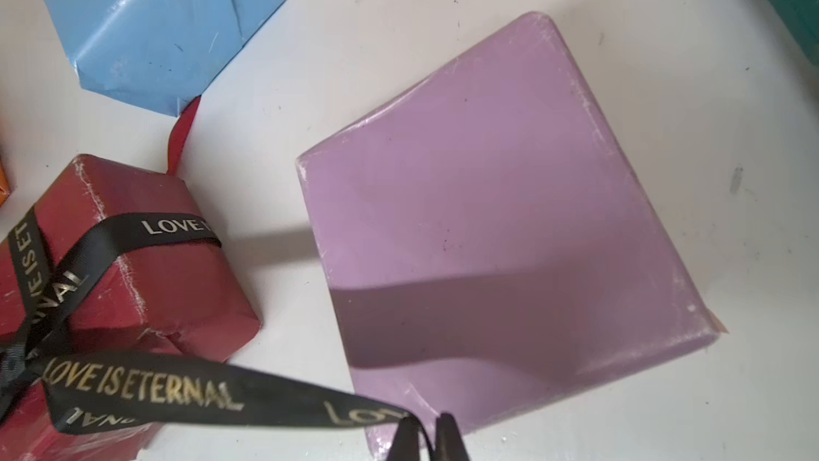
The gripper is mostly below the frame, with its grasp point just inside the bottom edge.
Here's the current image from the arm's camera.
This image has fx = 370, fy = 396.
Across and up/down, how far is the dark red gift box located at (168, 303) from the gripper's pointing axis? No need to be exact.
The in-plane displacement from the gripper axis to the dark red gift box located at (168, 303) amounts to 14 centimetres left and 4 centimetres down.
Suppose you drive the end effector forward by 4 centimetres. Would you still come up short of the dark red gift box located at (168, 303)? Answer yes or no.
Yes
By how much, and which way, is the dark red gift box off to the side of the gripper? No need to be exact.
Seen from the wrist camera, the dark red gift box is offset from the fingertips by 14 centimetres left.
